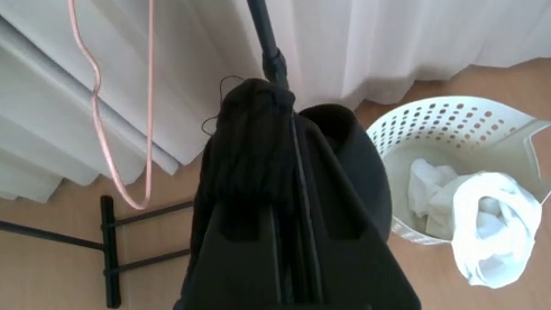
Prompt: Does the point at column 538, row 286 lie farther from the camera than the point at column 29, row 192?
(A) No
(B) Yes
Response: (A) No

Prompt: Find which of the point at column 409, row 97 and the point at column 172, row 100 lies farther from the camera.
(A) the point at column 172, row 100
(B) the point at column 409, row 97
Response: (B) the point at column 409, row 97

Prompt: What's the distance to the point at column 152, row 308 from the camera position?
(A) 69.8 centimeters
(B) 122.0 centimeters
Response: (B) 122.0 centimeters

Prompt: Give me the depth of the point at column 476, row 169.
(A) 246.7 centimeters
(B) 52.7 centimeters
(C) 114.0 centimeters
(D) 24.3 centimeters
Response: (C) 114.0 centimeters

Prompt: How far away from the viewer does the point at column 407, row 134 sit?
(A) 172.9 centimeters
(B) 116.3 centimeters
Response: (B) 116.3 centimeters

